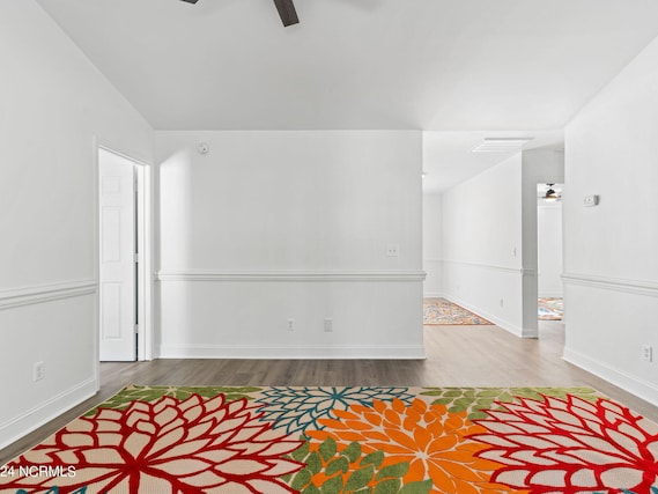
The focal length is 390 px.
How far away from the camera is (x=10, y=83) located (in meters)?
2.56

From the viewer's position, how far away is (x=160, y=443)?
2401mm

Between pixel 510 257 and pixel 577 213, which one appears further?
pixel 510 257

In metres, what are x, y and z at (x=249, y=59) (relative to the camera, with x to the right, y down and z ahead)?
(-0.67, -1.58, 3.31)

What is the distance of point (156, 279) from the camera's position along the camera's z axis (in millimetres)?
4371

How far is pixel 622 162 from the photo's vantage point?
3.29 metres

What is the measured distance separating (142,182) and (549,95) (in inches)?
165

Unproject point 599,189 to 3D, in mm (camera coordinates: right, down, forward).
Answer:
(2562, -548, 3591)

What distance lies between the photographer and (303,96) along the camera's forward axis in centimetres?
373

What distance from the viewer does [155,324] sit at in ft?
14.3

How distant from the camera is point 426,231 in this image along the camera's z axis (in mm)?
9592

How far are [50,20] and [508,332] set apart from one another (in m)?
5.97

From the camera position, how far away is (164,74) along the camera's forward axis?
137 inches

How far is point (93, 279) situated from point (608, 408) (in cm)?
418

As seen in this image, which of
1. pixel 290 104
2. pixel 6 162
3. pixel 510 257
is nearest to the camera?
pixel 6 162

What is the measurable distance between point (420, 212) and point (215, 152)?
2.35 m

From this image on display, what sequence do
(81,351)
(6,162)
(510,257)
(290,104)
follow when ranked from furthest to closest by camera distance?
(510,257) > (290,104) > (81,351) > (6,162)

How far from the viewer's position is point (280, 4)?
7.63 feet

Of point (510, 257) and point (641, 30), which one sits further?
point (510, 257)

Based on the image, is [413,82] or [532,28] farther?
[413,82]

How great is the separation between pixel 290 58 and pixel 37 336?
283 cm

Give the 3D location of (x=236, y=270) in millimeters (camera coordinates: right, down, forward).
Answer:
(-1011, 253, 4316)

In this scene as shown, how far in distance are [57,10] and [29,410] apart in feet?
9.13
